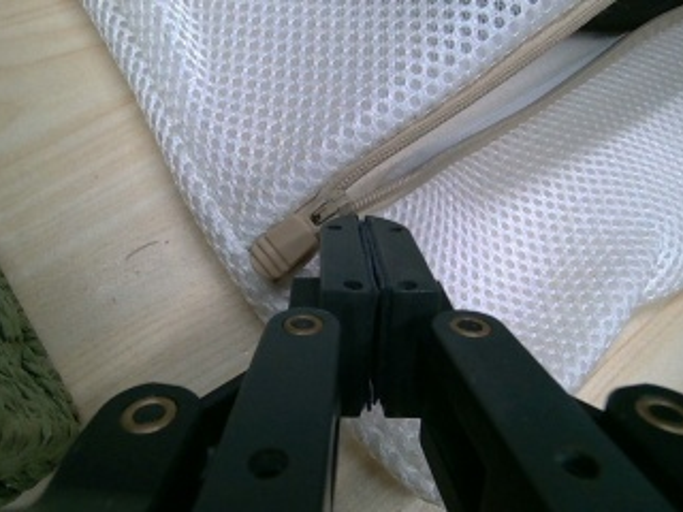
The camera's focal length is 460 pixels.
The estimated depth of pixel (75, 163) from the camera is 129 mm.
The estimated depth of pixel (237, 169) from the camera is 111 mm.
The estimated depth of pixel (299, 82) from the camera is 118 mm.
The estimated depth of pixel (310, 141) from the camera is 110 mm.
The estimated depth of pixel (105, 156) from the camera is 132 mm.
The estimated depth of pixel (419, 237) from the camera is 124 mm.
